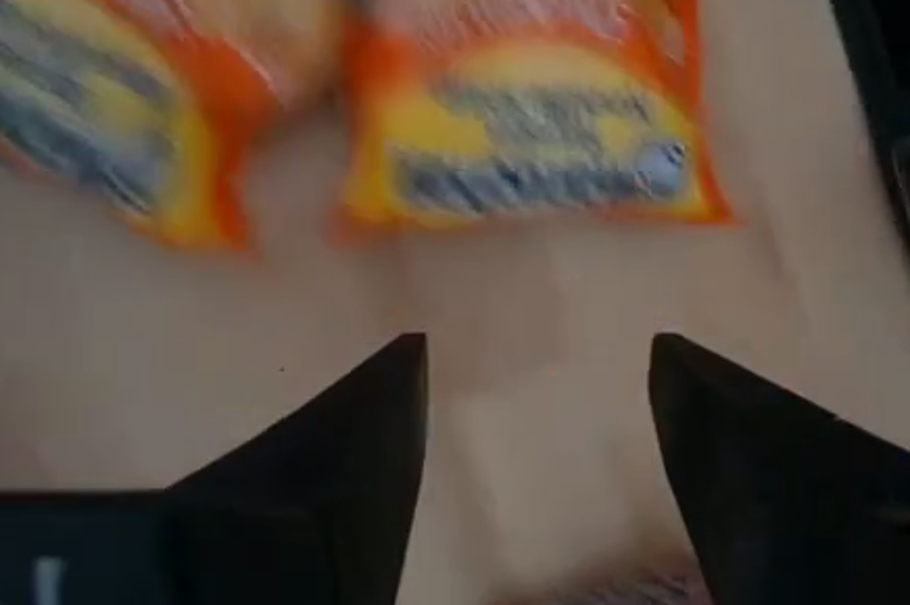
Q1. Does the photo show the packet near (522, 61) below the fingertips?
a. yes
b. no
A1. b

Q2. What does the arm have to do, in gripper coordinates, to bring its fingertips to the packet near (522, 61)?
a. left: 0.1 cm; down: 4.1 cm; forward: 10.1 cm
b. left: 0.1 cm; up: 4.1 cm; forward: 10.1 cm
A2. b

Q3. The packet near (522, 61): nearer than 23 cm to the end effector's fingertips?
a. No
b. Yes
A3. b

